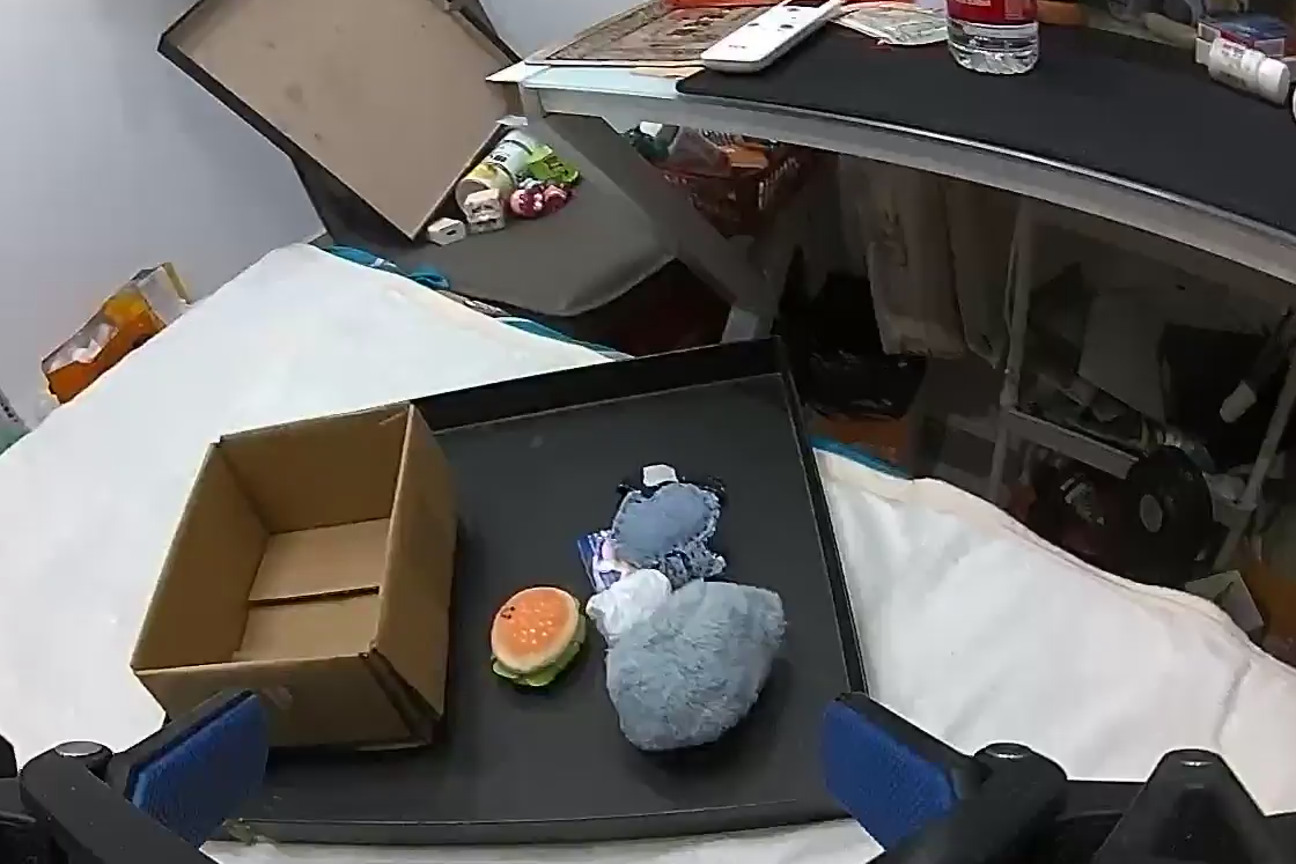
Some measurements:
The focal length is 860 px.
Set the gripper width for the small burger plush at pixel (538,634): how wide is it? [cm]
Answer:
5.3
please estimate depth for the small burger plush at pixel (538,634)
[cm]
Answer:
48.0
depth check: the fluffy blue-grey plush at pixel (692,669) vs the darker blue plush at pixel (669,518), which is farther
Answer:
darker blue plush
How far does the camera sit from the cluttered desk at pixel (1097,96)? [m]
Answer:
0.401
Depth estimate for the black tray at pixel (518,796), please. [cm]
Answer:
44.0
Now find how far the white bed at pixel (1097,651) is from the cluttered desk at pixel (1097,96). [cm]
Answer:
32.8
